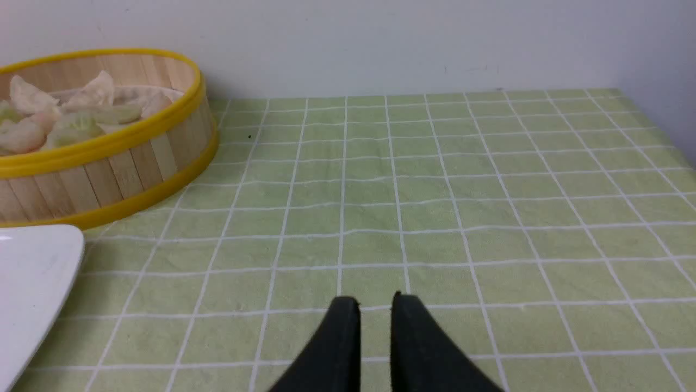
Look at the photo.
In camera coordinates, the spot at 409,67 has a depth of 593 mm.
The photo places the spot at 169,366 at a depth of 285 mm.
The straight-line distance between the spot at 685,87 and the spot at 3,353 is 727 mm.
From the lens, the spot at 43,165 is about 359 mm away.
